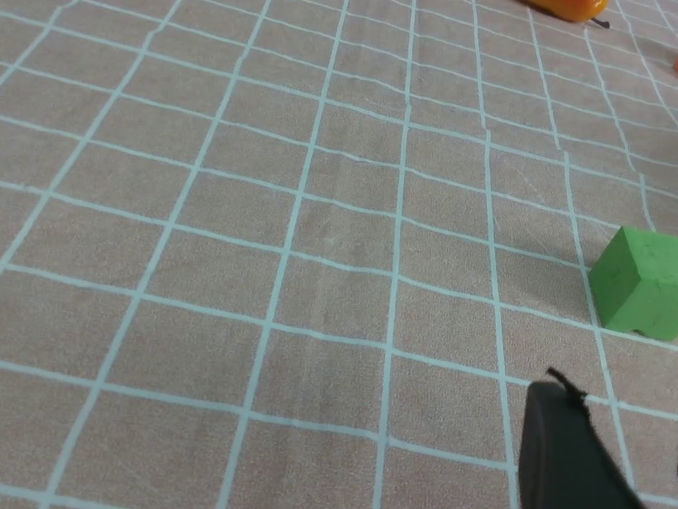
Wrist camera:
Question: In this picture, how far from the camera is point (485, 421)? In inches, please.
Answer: about 9.3 inches

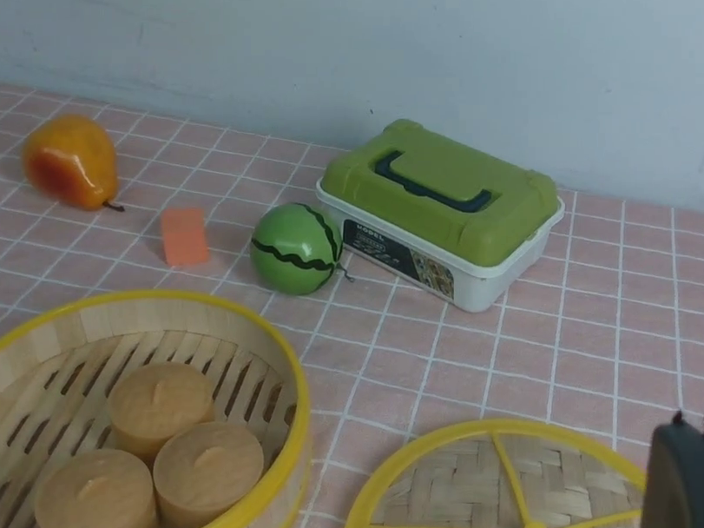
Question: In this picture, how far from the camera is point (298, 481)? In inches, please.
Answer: about 19.2 inches

